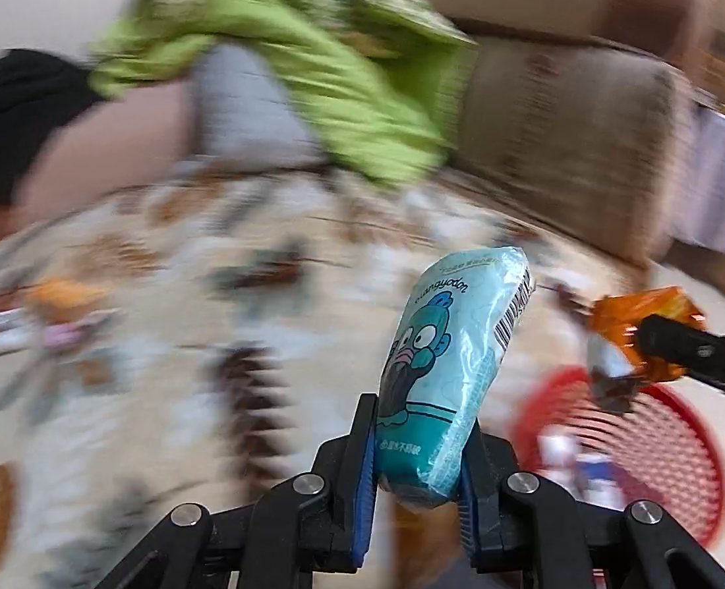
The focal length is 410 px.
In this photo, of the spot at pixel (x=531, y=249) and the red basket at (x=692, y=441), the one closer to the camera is the red basket at (x=692, y=441).
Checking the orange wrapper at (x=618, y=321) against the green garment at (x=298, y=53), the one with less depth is the orange wrapper.
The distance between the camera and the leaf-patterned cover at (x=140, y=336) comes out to 33.9 centimetres.
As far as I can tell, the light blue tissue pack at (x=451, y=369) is 9.4 centimetres from the camera.
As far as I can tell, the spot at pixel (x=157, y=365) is 31.1 centimetres from the camera.
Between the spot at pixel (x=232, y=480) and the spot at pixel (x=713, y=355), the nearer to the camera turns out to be the spot at pixel (x=713, y=355).
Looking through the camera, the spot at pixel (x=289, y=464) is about 24.8 centimetres away.
